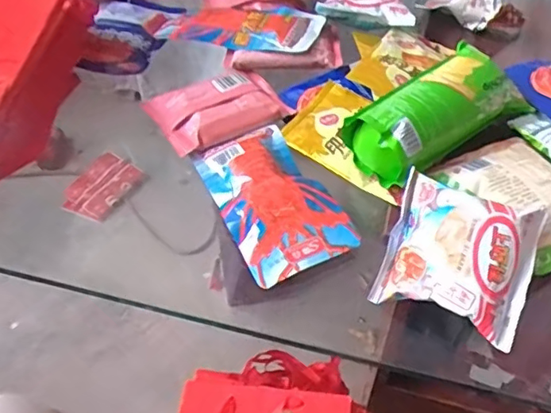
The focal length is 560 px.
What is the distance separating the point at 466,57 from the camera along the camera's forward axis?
567 mm

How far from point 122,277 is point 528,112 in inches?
34.31

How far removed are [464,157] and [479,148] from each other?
0.025 metres

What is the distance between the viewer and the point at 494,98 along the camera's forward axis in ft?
1.776

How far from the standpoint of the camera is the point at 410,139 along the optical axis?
1.602ft

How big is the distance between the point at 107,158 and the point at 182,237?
22.6 centimetres

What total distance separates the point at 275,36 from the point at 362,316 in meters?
0.537

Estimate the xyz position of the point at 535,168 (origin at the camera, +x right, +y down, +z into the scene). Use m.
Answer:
(0.238, -0.035, 0.510)

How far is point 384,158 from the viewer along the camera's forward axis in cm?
50.4

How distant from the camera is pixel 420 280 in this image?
1.413 feet

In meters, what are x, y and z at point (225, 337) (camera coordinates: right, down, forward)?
(-0.093, 0.240, 1.021)

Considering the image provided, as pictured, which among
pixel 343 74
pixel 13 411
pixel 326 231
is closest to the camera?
pixel 13 411

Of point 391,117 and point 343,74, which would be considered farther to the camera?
point 343,74

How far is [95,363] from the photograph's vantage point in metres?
0.963

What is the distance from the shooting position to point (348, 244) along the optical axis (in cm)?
47.7

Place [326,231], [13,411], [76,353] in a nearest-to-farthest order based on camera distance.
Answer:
[13,411], [326,231], [76,353]

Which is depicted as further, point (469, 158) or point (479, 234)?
point (469, 158)

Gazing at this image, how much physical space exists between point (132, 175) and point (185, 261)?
212mm

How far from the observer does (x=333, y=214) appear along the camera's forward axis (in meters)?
0.495

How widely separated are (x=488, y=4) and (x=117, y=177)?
2.542 ft

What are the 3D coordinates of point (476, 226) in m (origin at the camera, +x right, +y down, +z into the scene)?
(0.158, 0.016, 0.437)

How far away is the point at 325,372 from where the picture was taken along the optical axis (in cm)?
68.2

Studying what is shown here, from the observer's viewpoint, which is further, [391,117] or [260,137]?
[260,137]
